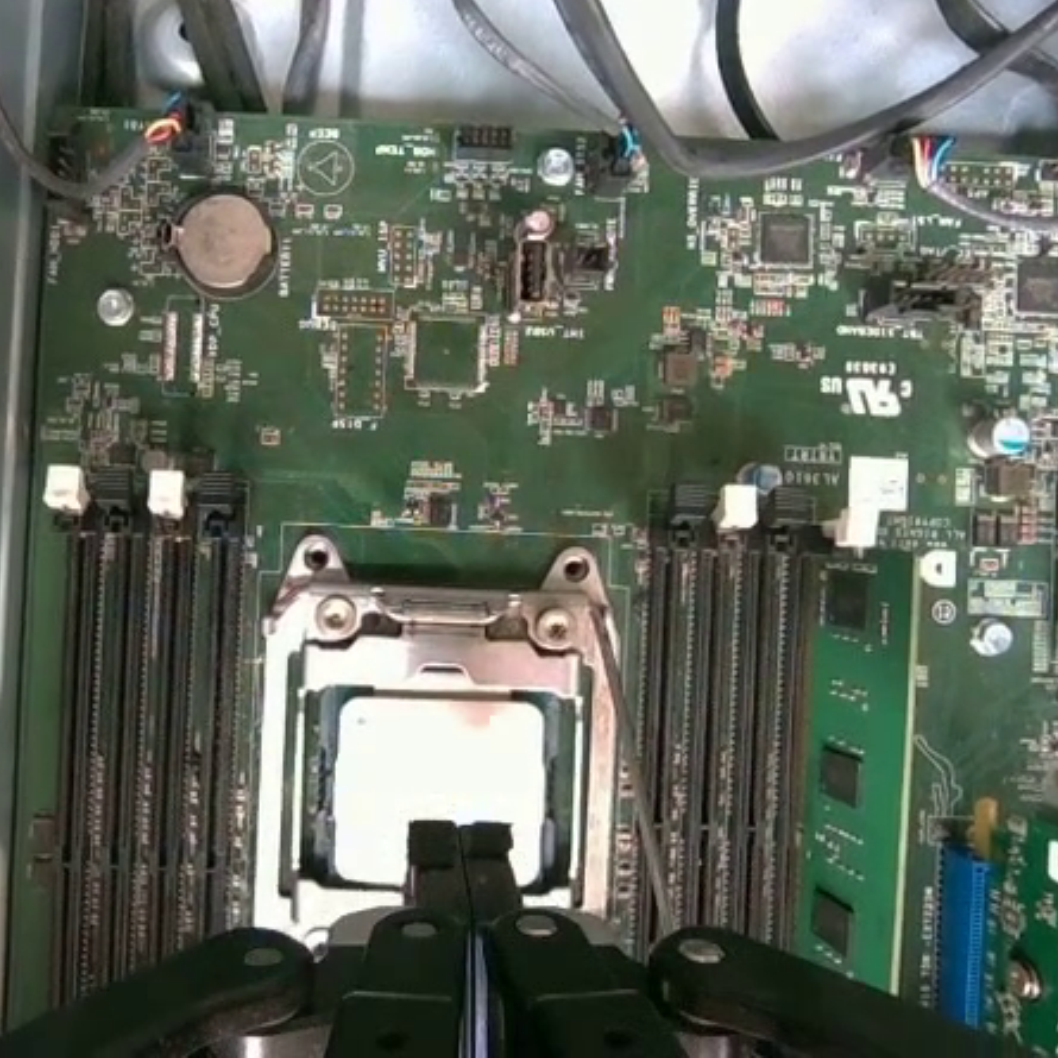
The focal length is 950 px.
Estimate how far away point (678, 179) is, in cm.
20.7
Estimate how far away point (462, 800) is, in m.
0.195
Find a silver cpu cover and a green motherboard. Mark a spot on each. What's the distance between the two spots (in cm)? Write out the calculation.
Silver cpu cover: at (417, 702), depth ≈ 19.6 cm
Green motherboard: at (474, 355), depth ≈ 20.5 cm
Offset across the image ≈ 7.4 cm
Depth offset = 20.5 - 19.6 = 0.9 cm
Straight-line distance = √(offset across the image² + depth offset²) = √(7.4² + 0.9²) = 7.5 cm
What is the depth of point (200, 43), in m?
0.215
